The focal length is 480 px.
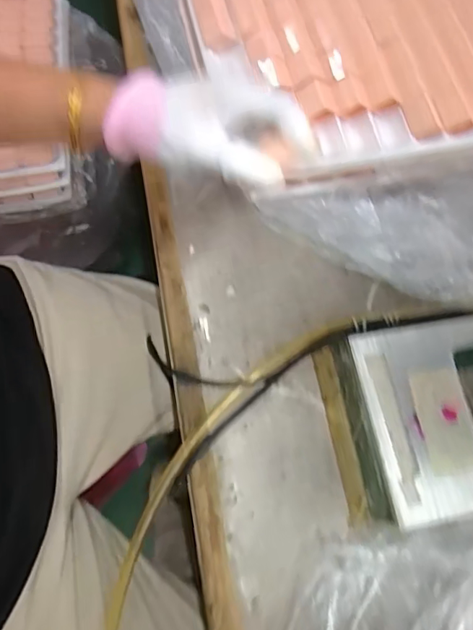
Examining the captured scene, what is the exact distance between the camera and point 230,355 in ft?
1.423

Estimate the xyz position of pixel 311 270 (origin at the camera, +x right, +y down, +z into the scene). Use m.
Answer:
(0.065, -0.048, 0.442)

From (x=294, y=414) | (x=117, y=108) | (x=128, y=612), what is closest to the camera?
(x=117, y=108)

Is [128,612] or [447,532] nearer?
[447,532]

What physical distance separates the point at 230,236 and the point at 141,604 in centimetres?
32.7

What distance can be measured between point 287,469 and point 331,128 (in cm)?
27.2

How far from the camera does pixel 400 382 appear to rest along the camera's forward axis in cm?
39.7

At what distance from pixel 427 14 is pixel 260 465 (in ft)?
1.365

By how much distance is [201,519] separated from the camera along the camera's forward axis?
1.270ft

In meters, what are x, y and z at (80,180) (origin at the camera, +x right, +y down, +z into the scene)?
(-0.216, -0.190, 0.627)

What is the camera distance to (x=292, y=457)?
1.396 feet

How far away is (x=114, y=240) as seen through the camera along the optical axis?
862 mm

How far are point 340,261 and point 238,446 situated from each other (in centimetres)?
17.5

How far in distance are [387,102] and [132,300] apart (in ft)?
1.047

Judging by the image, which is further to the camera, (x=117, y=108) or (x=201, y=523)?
(x=201, y=523)

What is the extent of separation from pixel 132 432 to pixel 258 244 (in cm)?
22.7

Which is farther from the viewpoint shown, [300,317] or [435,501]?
[300,317]

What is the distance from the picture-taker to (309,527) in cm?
42.1

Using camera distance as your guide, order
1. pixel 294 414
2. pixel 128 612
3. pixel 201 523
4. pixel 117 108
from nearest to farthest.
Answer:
pixel 117 108, pixel 201 523, pixel 294 414, pixel 128 612

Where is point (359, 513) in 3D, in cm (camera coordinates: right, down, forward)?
(8.8, 13.2, 42.4)

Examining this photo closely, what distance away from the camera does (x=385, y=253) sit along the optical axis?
0.442m

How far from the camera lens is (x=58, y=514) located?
1.556 ft

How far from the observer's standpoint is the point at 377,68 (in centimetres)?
39.5
